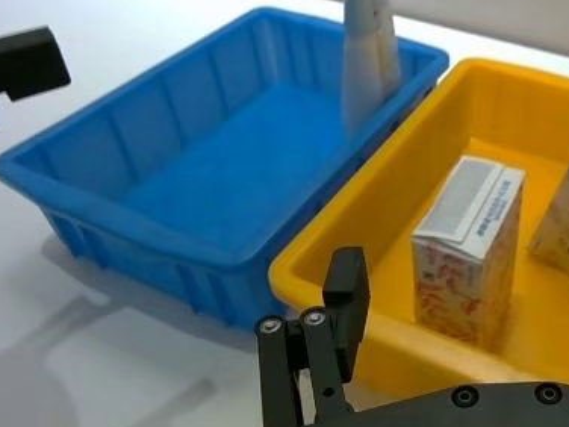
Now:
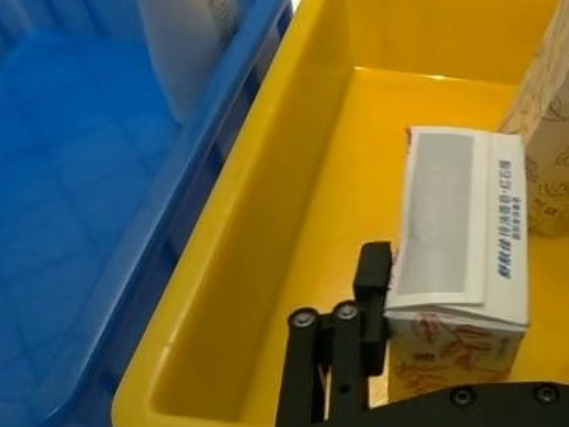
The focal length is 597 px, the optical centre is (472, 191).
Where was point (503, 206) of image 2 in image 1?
[495, 203]
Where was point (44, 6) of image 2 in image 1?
[289, 69]
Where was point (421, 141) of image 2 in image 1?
[464, 163]
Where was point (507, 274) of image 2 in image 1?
[481, 234]
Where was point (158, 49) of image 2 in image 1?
[346, 99]
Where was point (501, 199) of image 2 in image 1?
[496, 199]
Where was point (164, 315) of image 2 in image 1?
[307, 231]
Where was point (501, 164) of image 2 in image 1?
[504, 182]
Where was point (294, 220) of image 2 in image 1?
[398, 220]
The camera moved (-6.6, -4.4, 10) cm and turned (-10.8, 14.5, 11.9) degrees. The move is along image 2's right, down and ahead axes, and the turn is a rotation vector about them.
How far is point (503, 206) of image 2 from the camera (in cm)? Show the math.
In image 1: (495, 203)
Lens distortion: small
Without the rotation = (495, 203) rotated by (10.8, -14.5, -11.9) degrees = (332, 100)
Parallax in x = 332 − 503 = -171 px
Pixels from centre = 332 − 472 = -140 px
Depth = (focal length × move right − pixels from centre × move ahead) ÷ parallax = (597 × (-6.6) − (-140) × 10) ÷ (-171) = (-3940.2 − (-1400)) ÷ (-171) = -2540.2 ÷ (-171) = 14.9 cm
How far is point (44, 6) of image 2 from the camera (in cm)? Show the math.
In image 1: (289, 69)
Lens distortion: too large to triangulate
Depth ≈ 31.6 cm
